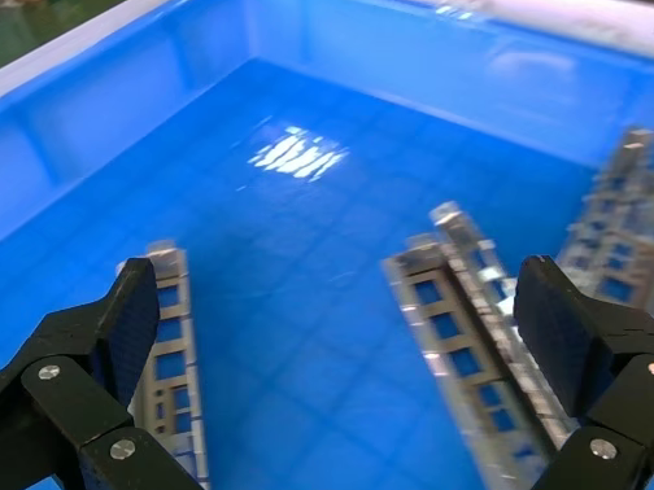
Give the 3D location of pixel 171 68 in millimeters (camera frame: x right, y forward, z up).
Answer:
(-112, 402, 128)

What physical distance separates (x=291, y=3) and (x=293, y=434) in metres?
0.312

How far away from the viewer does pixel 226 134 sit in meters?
0.402

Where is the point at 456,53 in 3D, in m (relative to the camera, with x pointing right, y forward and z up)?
(0.082, 0.363, 0.122)

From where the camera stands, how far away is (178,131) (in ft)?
1.339

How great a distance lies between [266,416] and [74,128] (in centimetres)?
22.6

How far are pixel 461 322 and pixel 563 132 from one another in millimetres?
156

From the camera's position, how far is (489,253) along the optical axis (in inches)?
10.63

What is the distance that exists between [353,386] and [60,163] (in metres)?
0.238

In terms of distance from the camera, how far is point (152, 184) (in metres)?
0.371

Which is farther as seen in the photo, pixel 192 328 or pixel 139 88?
pixel 139 88

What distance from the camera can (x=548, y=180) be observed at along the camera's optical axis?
34.5 cm

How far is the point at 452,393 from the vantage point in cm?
23.9

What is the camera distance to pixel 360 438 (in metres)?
0.248

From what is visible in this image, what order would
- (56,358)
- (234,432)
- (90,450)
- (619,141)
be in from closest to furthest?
1. (90,450)
2. (56,358)
3. (234,432)
4. (619,141)

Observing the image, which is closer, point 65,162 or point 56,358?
point 56,358

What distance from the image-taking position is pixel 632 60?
307mm

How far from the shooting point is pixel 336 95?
426mm

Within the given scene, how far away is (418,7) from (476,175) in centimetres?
11.4

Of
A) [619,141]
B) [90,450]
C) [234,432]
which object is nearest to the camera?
[90,450]

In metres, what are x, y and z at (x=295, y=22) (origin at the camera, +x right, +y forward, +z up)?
(-0.024, 0.424, 0.168)

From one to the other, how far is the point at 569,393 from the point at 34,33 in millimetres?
3993

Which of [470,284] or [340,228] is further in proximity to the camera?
[340,228]
